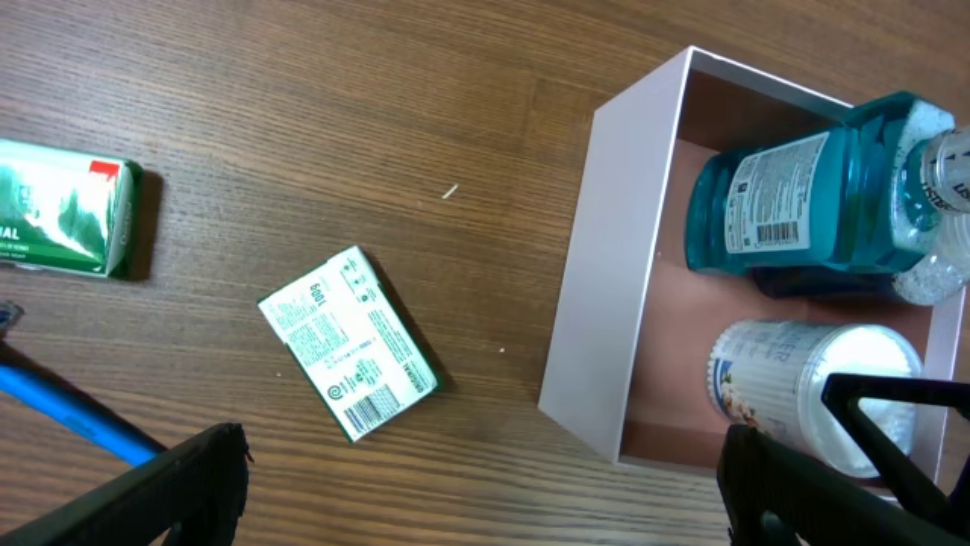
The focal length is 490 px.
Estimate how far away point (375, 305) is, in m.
0.25
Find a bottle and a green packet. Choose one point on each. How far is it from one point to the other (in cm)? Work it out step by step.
Bottle: pixel (834, 199), depth: about 21.9 cm
Green packet: pixel (68, 190), depth: about 21.7 cm
Difference across the image: about 34.3 cm
Depth difference = 21.9 - 21.7 = 0.2 cm
Distance = sqrt(difference across the image^2 + depth difference^2) = sqrt(34.3^2 + 0.2^2) = 34.3 cm
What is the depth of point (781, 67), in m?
0.34
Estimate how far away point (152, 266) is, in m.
0.25
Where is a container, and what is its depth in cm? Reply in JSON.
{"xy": [776, 357], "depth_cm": 27.4}
